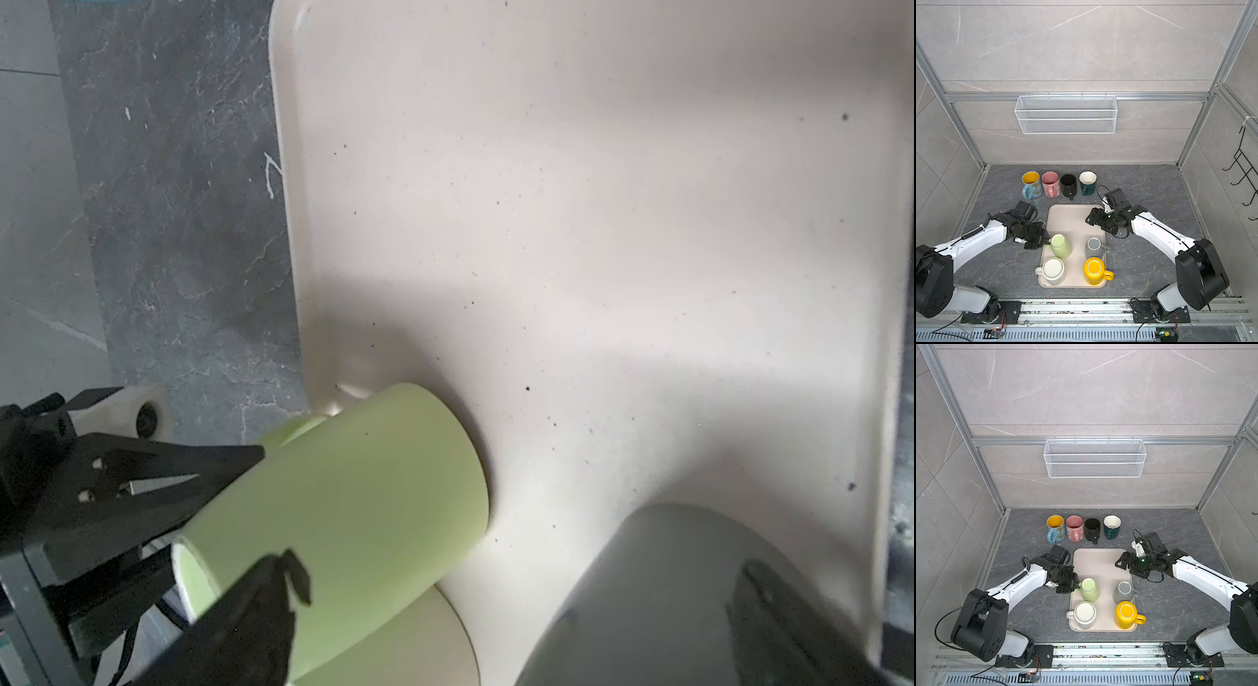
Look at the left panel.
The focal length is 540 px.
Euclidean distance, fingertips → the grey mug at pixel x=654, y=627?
7.5cm
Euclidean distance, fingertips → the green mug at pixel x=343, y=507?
13.8cm
